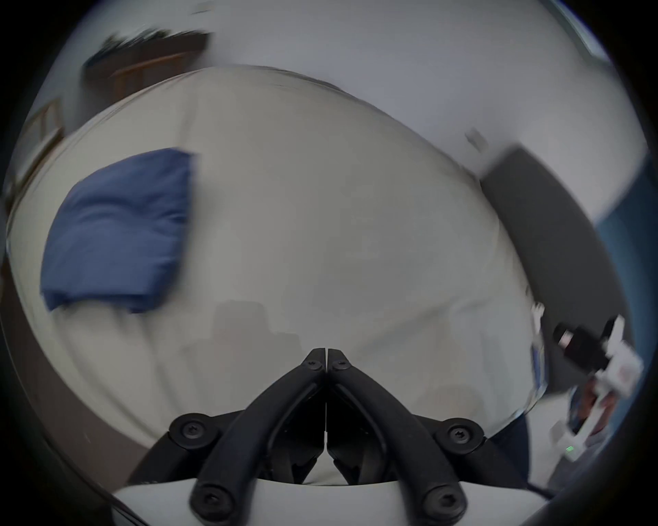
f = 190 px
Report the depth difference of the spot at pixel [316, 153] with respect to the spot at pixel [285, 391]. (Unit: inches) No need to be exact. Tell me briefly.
Looks like 12 inches.

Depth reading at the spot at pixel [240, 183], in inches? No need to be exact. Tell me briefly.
About 10 inches from the camera.

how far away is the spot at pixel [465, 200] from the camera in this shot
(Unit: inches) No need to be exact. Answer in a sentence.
That's 25 inches.

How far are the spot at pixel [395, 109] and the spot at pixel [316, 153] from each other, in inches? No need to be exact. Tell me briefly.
About 41 inches, straight-line.

